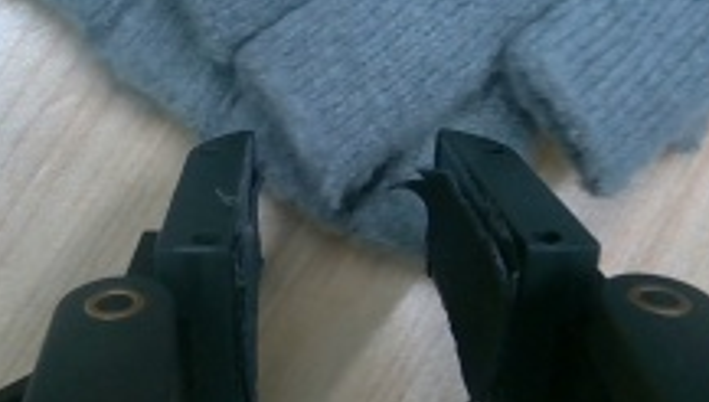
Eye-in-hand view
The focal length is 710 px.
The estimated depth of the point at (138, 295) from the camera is 7.2 cm.
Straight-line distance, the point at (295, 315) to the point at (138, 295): 4.4 cm.
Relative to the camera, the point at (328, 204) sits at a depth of 10.1 cm.
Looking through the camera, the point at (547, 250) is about 7.6 cm away.
